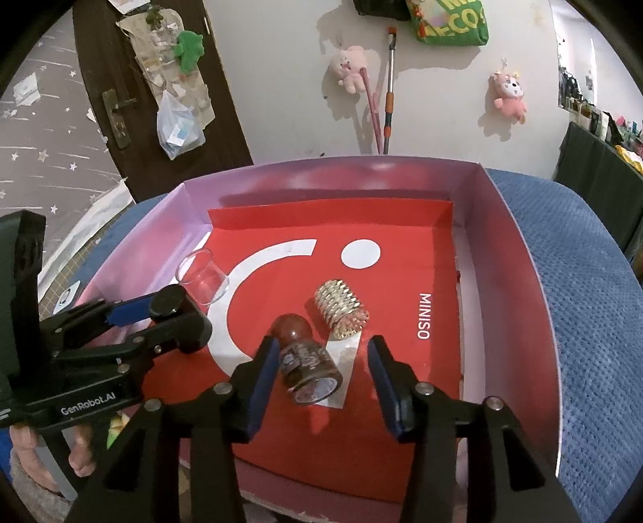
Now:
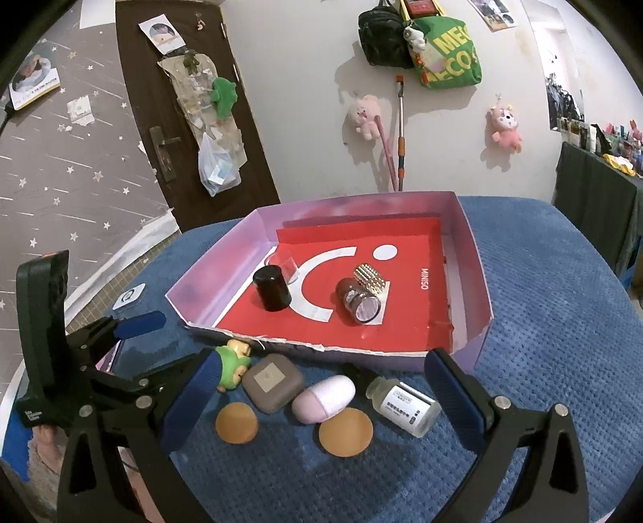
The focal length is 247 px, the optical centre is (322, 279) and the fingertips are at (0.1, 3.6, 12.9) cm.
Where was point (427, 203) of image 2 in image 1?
[433, 176]
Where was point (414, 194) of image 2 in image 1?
[412, 161]
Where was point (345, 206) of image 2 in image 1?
[309, 174]
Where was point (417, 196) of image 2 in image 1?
[417, 165]
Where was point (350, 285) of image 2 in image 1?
[293, 329]
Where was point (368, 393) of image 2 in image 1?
out of view
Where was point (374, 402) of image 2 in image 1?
out of view
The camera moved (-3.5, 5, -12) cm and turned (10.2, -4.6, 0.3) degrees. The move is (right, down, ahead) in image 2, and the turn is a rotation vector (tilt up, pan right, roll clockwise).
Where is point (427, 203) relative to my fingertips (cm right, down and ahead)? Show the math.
Match in image 1: (433, 176)
Lens distortion: noticeable, but triangulation still works here
With the camera's turn undone = (433, 176) rotated by (-10.2, 4.6, -0.3) degrees = (450, 221)
Disparity in x = 450 - 427 = 23 px
Pixels from centre = 450 - 322 = 128 px
Depth = (focal length · move right - pixels from centre · move ahead) / disparity = (247 · (-3.5) - 128 · (-12)) / 23 = (-864.5 - (-1536)) / 23 = 671.5 / 23 = 29.2 cm
Right of the camera ≈ 13.9 cm
Down from the camera ≈ -9.9 cm
From the fingertips = (right, down, depth) - fingertips = (13.9, -9.9, 29.2) - (0.1, 3.6, 12.9) = (13.8, -13.5, 16.3) cm
Would the fingertips close on that exact spot? no
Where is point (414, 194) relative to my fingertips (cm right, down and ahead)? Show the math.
Match in image 1: (412, 161)
Lens distortion: too large to triangulate
Depth by eye ≈ 30.0 cm
Right of the camera ≈ 12.4 cm
Down from the camera ≈ -11.3 cm
From the fingertips = (right, down, depth) - fingertips = (12.4, -11.3, 30.0) - (0.1, 3.6, 12.9) = (12.3, -14.9, 17.1) cm
Would the fingertips close on that exact spot? no
